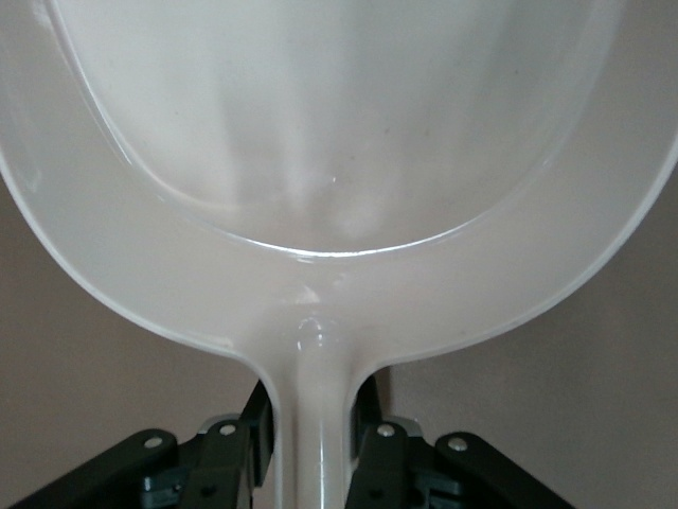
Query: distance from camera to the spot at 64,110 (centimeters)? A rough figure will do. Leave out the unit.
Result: 15
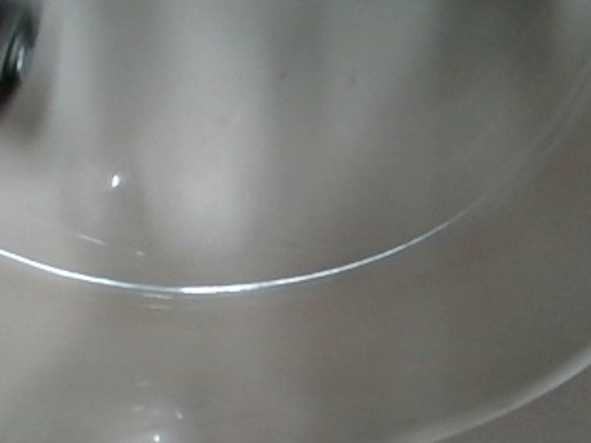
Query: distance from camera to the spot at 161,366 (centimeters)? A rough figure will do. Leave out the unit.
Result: 16
